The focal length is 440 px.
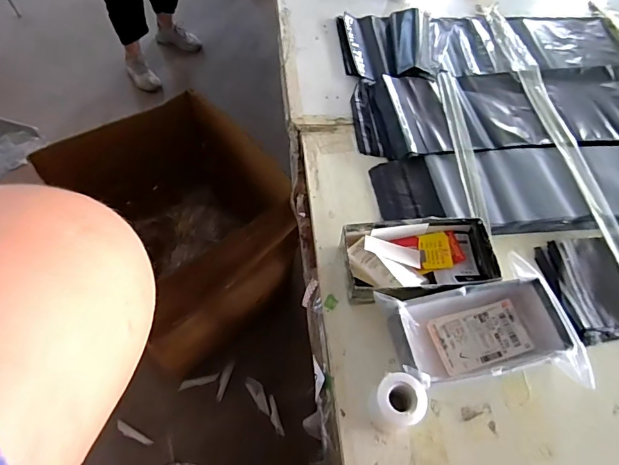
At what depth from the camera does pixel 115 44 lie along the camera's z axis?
1.87 m

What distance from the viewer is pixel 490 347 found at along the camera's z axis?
2.000 feet

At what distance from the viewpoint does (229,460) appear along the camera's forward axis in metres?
1.28

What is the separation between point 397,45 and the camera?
883 millimetres

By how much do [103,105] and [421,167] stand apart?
1.67m

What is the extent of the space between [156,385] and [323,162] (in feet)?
3.18

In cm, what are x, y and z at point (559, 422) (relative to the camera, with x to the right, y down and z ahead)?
(32.6, 24.8, 56.9)

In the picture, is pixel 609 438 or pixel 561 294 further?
pixel 561 294

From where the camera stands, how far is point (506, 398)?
1.900 feet

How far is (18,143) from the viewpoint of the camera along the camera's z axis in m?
1.73

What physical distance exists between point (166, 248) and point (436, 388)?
1163mm

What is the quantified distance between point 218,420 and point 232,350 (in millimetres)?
207

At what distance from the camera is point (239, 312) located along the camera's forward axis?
123.2 centimetres

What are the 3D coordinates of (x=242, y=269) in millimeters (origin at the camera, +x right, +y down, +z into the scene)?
(-175, 96, 1137)

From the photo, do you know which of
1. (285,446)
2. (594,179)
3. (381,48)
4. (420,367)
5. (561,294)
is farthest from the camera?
(285,446)

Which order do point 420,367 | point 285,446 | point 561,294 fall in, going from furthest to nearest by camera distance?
1. point 285,446
2. point 561,294
3. point 420,367

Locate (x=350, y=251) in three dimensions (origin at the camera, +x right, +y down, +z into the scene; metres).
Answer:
(0.060, 0.028, 0.646)

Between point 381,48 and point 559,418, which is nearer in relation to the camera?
point 559,418

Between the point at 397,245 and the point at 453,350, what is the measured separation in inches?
6.66

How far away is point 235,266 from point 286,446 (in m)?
0.59

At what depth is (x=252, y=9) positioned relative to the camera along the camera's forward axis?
7.291 ft

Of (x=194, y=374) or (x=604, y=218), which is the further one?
(x=194, y=374)

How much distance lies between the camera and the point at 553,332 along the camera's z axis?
23.20 inches
